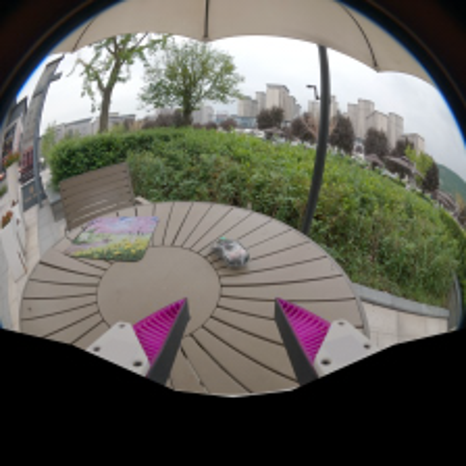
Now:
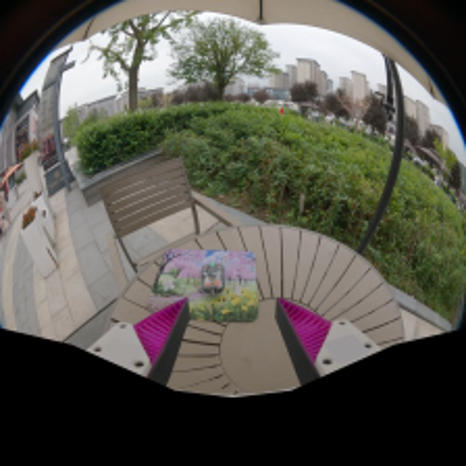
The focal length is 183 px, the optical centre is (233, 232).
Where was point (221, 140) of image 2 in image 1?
[177, 160]
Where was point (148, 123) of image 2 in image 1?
[113, 144]
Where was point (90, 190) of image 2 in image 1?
[57, 205]
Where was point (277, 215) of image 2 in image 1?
hidden
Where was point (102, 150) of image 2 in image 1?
[71, 168]
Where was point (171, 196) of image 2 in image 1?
[115, 196]
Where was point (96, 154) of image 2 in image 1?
[65, 171]
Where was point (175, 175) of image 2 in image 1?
[121, 177]
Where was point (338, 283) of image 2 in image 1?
[240, 238]
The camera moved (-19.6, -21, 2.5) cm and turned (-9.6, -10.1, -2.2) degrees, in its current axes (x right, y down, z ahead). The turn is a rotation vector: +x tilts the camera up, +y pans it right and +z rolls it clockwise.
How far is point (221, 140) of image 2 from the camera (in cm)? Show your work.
Same point in image 1: (177, 160)
Lens distortion: too large to triangulate
Estimated depth ≈ 241.7 cm
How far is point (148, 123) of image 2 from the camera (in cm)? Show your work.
Same point in image 1: (113, 144)
Lens distortion: too large to triangulate
Estimated depth ≈ 267.3 cm
